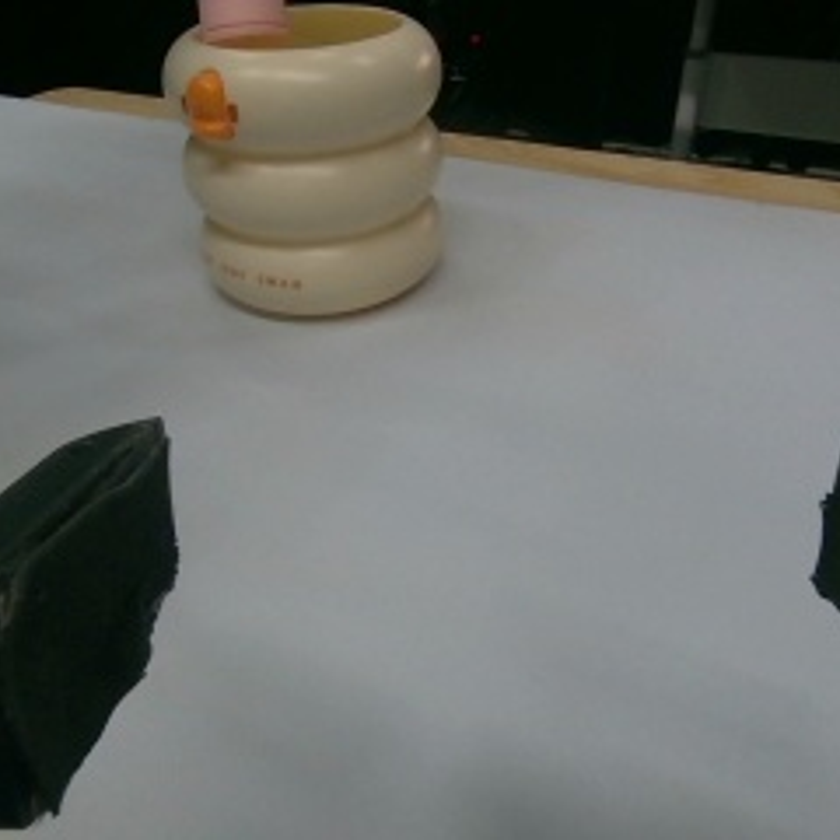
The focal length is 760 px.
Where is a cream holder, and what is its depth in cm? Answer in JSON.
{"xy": [302, 103], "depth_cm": 24.9}
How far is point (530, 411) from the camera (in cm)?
25.3
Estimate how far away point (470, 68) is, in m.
1.808
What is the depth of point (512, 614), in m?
0.190
